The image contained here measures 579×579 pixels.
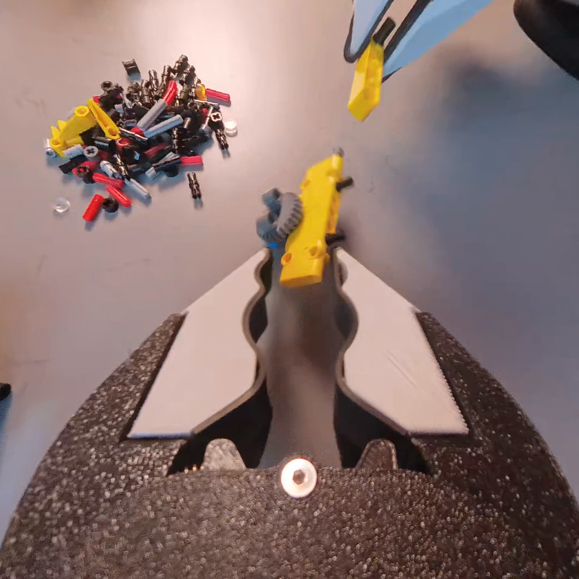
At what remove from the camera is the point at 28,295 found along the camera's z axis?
0.162 metres

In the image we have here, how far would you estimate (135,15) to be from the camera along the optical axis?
22.2cm

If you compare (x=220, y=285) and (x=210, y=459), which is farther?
(x=220, y=285)

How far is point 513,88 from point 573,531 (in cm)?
27.6

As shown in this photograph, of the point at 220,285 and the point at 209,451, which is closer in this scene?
the point at 209,451

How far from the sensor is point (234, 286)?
0.109 meters

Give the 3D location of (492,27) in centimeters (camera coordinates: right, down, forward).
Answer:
(16.2, -20.9, 23.1)

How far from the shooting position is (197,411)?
0.225ft

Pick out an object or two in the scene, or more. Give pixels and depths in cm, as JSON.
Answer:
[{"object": "grey gear", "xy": [287, 216], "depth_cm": 14.4}, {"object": "yellow assembly", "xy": [308, 228], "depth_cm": 14.1}]

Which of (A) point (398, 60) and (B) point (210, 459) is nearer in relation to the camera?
(B) point (210, 459)

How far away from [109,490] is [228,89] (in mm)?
226

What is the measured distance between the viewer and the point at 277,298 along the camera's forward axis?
164 mm

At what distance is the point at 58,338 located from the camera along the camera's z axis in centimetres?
15.6

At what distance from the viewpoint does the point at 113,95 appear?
191mm

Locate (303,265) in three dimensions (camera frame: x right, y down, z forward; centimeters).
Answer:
(0.7, -1.0, 13.3)

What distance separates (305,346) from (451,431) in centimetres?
9.8

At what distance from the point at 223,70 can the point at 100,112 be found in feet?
0.282

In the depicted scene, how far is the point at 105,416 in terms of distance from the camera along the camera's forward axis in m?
0.068
